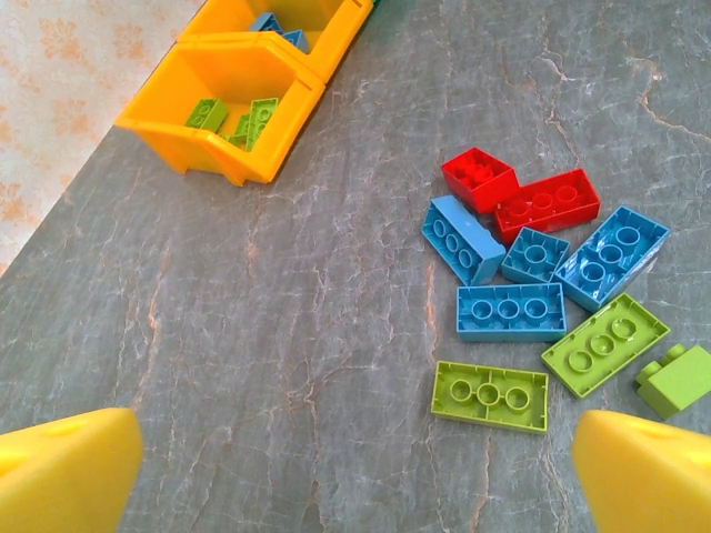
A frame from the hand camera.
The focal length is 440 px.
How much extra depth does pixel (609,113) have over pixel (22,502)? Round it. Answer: 27 cm
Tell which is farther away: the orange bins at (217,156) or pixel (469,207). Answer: the orange bins at (217,156)
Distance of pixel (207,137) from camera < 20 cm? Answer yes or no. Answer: no
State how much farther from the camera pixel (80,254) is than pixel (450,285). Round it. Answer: 18 cm
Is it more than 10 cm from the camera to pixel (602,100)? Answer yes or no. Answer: yes
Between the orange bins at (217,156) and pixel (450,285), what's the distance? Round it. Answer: 24 cm
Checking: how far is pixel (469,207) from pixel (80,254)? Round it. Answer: 43 cm
